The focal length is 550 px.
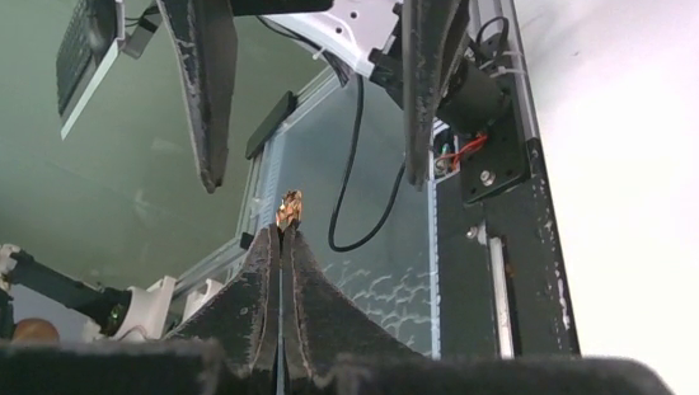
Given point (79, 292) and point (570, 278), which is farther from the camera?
point (79, 292)

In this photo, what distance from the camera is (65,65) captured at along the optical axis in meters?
0.912

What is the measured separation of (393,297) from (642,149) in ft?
0.868

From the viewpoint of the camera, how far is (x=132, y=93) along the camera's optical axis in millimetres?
1352

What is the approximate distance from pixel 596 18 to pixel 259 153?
67.8 centimetres

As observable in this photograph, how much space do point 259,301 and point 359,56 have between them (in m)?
0.418

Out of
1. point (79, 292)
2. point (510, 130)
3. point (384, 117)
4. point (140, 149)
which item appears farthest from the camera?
point (140, 149)

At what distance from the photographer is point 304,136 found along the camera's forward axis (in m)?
0.930

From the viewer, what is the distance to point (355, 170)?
0.747 m

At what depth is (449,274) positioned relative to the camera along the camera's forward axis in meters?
0.526

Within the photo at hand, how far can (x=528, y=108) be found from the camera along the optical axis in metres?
0.540

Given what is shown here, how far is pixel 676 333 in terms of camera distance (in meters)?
0.361

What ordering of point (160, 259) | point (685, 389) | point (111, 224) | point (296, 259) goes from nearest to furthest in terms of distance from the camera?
point (296, 259) < point (685, 389) < point (111, 224) < point (160, 259)

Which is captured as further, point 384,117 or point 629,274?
point 384,117

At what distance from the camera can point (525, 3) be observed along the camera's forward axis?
618 mm

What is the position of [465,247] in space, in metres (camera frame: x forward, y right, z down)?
(0.527, 0.106, 0.046)

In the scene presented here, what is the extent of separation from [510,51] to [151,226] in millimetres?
1424

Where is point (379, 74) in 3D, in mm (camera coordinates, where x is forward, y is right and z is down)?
(489, 25, -110)

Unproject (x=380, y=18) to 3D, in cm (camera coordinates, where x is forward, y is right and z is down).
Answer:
(48.3, 2.6, -15.8)

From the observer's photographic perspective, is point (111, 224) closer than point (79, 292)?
No

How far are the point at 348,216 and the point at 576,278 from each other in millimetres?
332

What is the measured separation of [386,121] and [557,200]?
0.308 meters

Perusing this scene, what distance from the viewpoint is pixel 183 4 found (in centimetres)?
14.4
